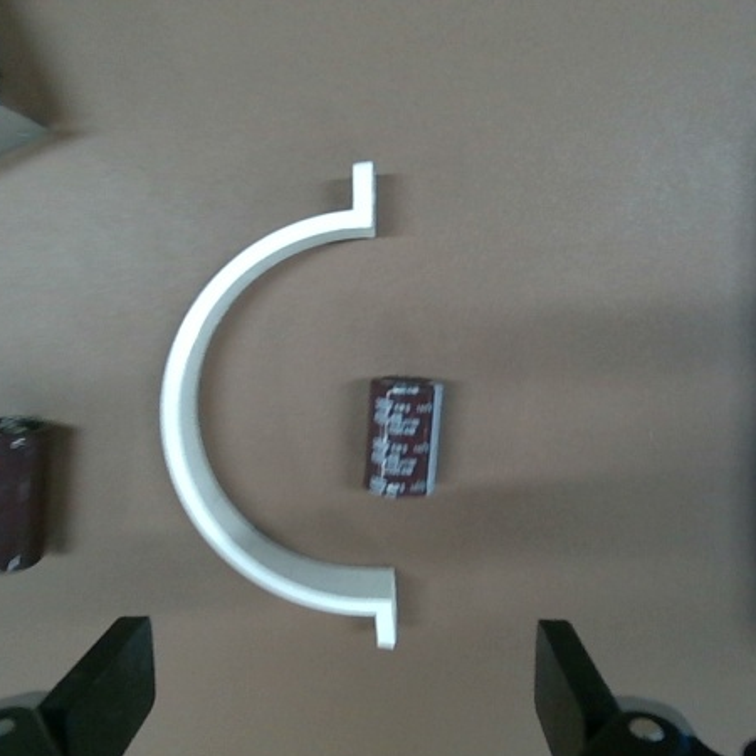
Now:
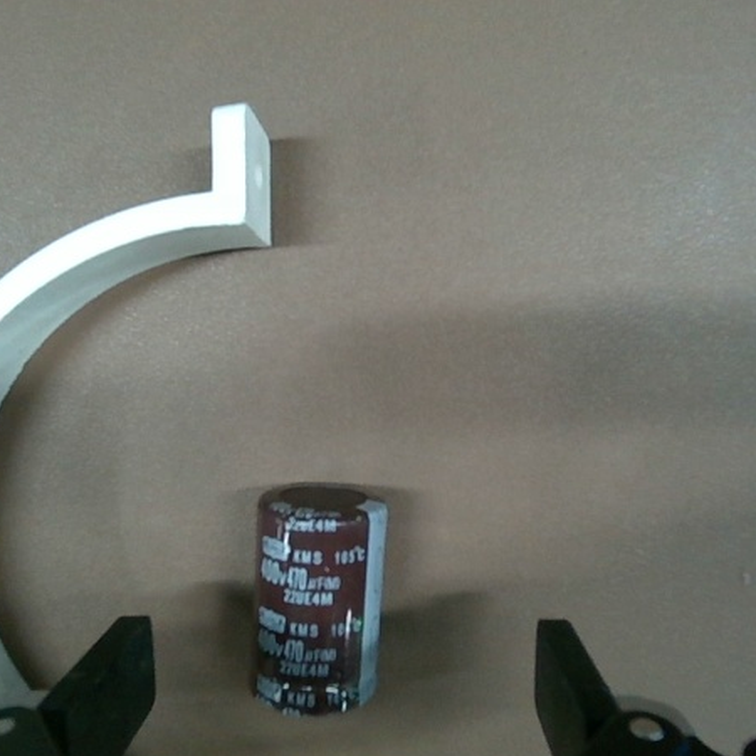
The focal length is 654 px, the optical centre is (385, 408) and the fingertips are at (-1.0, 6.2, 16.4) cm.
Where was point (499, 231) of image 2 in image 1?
[508, 228]
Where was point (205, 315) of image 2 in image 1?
[335, 276]
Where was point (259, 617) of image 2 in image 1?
[372, 444]
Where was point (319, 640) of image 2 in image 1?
[408, 453]
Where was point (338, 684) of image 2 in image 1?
[416, 482]
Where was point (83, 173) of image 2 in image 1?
[265, 194]
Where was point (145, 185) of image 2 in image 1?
[301, 201]
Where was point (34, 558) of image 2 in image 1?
[234, 418]
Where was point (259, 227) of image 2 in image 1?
[372, 228]
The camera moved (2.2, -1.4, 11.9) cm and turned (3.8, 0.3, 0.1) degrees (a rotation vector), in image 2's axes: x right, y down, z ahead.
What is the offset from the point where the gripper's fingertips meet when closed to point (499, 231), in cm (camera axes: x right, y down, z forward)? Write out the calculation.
In image 1: (508, 228)
Lens distortion: small
Without the rotation = (508, 228) rotated by (-3.8, -0.3, -0.1) degrees = (502, 274)
Parallax in y = 274 - 231 = 43 px
Pixels from centre = 274 - 408 = -134 px
Depth = (focal length · move down - pixels from centre · move ahead) / parallax = (654 · (-1.4) - (-134) · 11.9) / 43 = (-915.6 - (-1594.6)) / 43 = 679 / 43 = 15.8 cm
Right of the camera = (x - centre x) · depth / focal length = (499 - 385) · 15.8 / 654 = 2.8 cm
Down from the camera = (y - centre y) · depth / focal length = (231 - 408) · 15.8 / 654 = -4.3 cm
From the fingertips = (right, down, depth) - fingertips = (2.8, -4.3, 15.8) - (-1.0, 6.2, 16.4) = (3.8, -10.5, -0.6) cm
Between the fingers? no
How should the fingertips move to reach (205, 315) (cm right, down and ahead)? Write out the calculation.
In image 1: (335, 276)
Lens distortion: small
Without the rotation = (335, 276) rotated by (-3.8, -0.3, -0.1) degrees = (332, 321)
Parallax in x = 332 - 205 = 127 px
Pixels from centre = 332 - 385 = -53 px
Depth = (focal length · move right - pixels from centre · move ahead) / parallax = (654 · 2.2 - (-53) · 11.9) / 127 = (1438.8 - (-630.7)) / 127 = 2069.5 / 127 = 16.3 cm
Right of the camera = (x - centre x) · depth / focal length = (205 - 385) · 16.3 / 654 = -4.5 cm
Down from the camera = (y - centre y) · depth / focal length = (315 - 408) · 16.3 / 654 = -2.3 cm
From the fingertips = (right, down, depth) - fingertips = (-4.5, -2.3, 16.3) - (-1.0, 6.2, 16.4) = (-3.5, -8.5, -0.1) cm
Between the fingers? no
